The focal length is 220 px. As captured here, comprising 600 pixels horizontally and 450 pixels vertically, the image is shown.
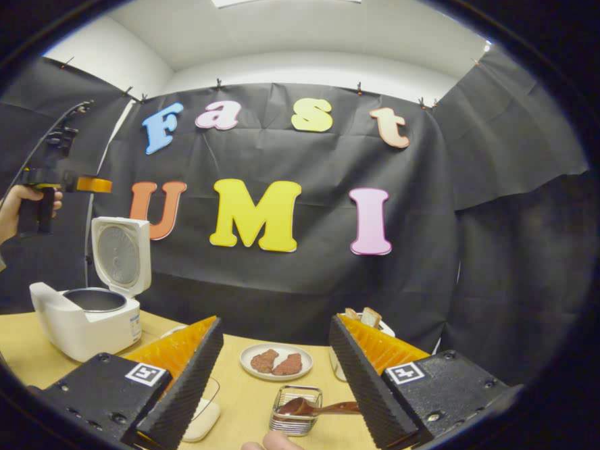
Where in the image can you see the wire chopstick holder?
[296, 420]

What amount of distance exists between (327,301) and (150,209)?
87.8 cm

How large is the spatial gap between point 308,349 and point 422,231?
715 mm

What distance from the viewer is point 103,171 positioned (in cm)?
70.3

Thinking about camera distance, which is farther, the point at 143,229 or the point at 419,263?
the point at 419,263

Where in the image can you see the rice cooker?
(90, 319)

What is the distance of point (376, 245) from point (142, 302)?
1.070m

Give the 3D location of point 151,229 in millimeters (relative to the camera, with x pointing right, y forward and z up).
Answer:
(-642, 784, -14)

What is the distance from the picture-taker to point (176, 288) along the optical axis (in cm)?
79.4

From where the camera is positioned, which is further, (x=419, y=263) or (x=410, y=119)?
(x=410, y=119)

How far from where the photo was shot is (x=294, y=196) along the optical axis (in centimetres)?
88.5

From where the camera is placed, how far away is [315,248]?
0.846 m

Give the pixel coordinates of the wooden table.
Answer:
(236, 406)

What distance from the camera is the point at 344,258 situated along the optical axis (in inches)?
33.05

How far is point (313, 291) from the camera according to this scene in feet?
2.664

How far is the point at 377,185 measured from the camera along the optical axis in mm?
905

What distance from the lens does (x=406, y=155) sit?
937mm

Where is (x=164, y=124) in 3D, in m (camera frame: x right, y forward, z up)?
(-0.674, 0.851, 0.609)

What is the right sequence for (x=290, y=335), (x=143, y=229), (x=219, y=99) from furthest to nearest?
(x=219, y=99) > (x=290, y=335) > (x=143, y=229)

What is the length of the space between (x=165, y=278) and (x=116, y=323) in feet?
1.574
